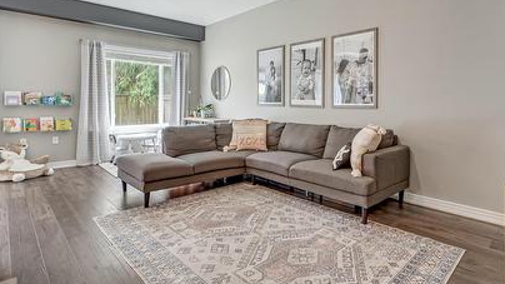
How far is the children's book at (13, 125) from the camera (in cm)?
440.6
